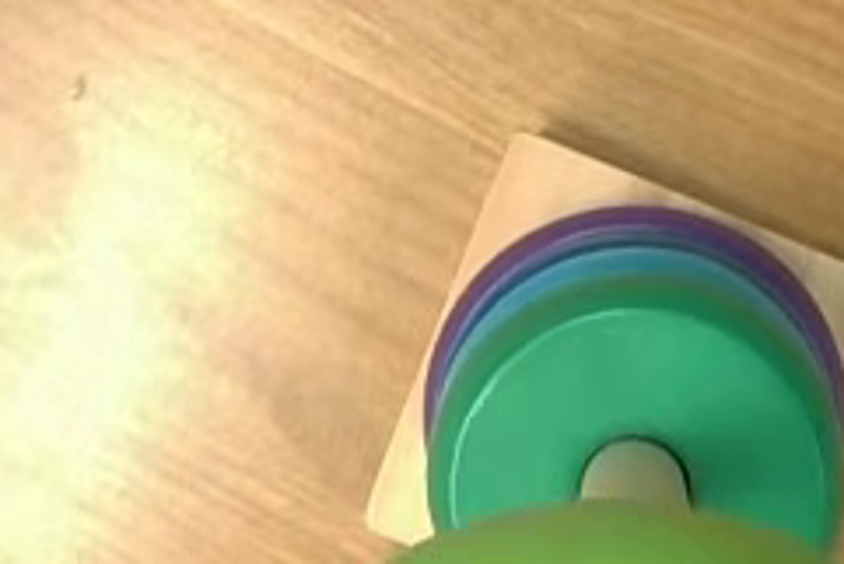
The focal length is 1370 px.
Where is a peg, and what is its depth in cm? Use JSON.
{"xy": [635, 471], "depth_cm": 17.7}
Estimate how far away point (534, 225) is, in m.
0.259
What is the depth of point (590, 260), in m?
0.207
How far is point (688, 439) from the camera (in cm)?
18.9
